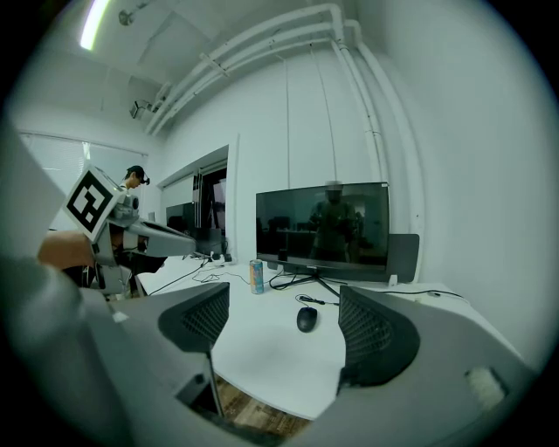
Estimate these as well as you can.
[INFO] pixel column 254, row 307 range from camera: 43.3 centimeters.
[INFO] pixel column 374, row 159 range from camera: 54.6 centimeters.
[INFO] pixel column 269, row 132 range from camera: 91.2 centimeters.
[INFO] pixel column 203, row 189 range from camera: 157.2 centimeters.
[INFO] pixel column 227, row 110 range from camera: 112.6 centimeters.
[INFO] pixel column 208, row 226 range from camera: 157.1 centimeters.
